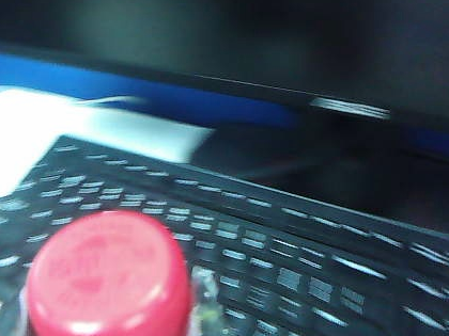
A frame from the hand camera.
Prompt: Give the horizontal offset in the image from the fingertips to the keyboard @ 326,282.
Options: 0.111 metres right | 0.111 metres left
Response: 0.111 metres right

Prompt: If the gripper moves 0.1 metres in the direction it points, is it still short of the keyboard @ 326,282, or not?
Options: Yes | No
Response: Yes

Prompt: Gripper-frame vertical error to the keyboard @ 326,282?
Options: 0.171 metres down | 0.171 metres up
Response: 0.171 metres down

